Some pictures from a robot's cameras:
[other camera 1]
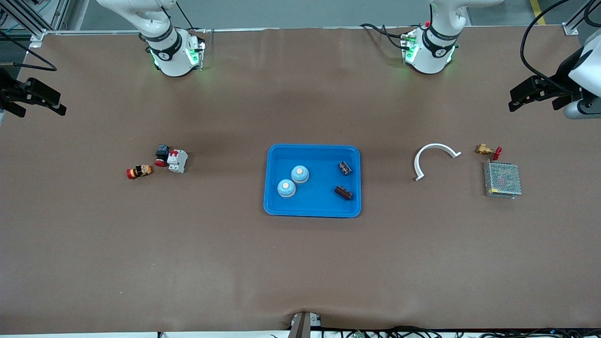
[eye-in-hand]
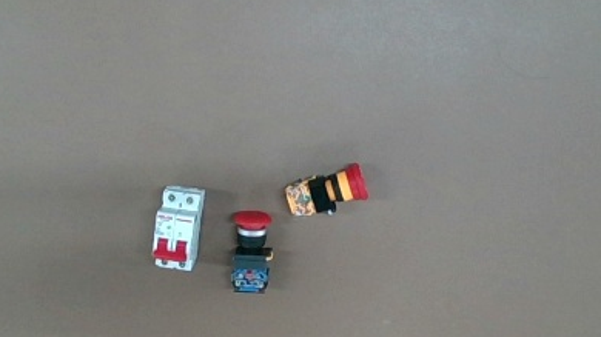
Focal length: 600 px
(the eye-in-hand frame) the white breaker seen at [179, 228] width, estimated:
4.1 centimeters
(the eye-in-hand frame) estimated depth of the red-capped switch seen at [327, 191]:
58.3 centimeters
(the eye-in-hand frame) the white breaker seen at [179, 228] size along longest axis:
7.9 centimeters
